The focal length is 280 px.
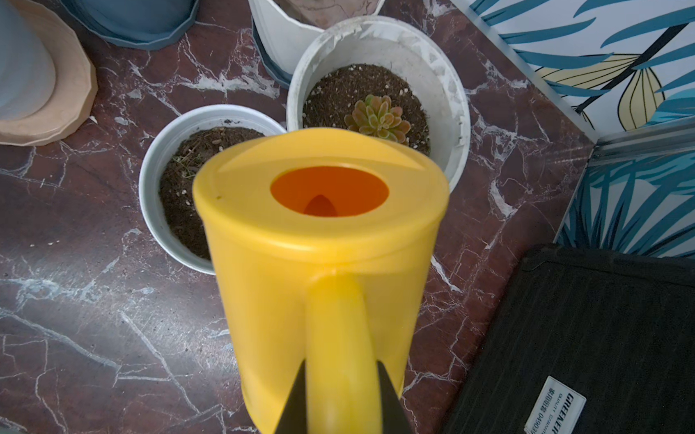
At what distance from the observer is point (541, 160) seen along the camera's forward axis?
473mm

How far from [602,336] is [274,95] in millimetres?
458

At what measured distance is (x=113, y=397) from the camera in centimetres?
30.1

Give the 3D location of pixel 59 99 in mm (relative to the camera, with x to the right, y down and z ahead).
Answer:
(-296, -112, 279)

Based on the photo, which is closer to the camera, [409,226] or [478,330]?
[409,226]

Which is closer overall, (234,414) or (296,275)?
(296,275)

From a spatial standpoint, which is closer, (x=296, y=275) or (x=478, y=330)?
(x=296, y=275)

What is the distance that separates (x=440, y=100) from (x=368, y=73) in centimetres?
7.7

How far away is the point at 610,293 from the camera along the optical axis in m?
0.321

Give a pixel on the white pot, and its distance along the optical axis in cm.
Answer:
(447, 73), 25.5 cm

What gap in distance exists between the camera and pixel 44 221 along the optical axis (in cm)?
28.3

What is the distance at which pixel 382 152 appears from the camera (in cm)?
11.9

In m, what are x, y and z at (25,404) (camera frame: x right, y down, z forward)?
(-0.332, 0.180, 0.280)

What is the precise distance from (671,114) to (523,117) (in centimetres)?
22.2

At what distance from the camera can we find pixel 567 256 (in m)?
0.385

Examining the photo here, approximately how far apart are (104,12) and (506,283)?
601mm

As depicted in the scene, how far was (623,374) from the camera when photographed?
27.8cm

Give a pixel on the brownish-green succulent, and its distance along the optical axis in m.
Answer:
[379,117], 0.261 m

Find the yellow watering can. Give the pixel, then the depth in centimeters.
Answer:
(322, 247), 7.0 centimeters

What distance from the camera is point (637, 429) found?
25.2 centimetres
